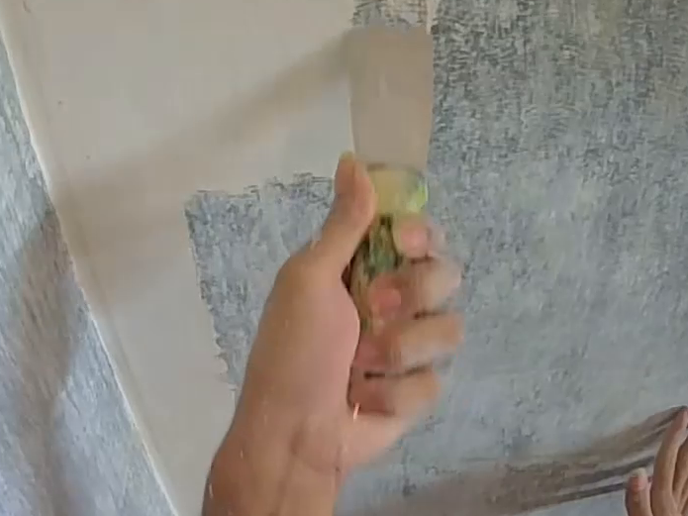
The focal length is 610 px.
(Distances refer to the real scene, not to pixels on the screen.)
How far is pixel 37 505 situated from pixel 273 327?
199mm

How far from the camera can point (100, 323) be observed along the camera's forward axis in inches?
15.80

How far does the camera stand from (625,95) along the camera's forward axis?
0.30 m

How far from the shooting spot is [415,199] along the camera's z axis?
0.27 m

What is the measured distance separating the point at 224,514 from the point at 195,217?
0.18 metres

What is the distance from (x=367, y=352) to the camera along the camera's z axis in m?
0.24

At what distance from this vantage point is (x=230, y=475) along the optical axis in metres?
0.24

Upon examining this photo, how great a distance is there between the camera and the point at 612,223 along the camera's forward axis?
1.149 feet

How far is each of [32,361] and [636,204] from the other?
1.210 ft

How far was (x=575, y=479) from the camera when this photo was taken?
506 mm

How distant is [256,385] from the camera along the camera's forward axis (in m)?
0.23

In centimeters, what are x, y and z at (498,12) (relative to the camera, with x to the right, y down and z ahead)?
(7.8, -12.5, 28.3)

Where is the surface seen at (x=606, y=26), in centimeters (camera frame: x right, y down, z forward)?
(13.7, -12.5, 28.2)

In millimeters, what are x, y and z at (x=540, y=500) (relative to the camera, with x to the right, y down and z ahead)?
(193, 224, 530)

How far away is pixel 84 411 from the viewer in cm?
37.3
